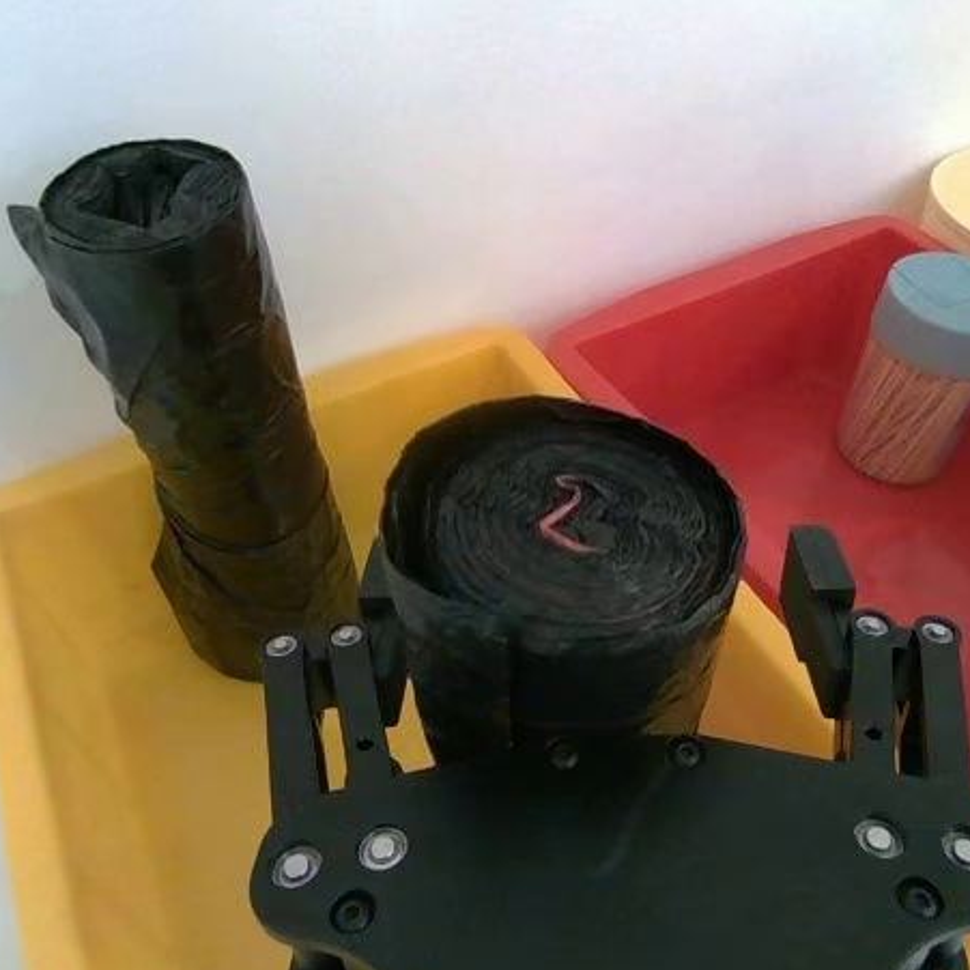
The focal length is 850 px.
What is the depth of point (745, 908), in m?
0.096
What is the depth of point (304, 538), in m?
0.244
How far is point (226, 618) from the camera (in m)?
0.253
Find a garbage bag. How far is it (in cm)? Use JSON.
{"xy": [562, 540], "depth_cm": 12.0}
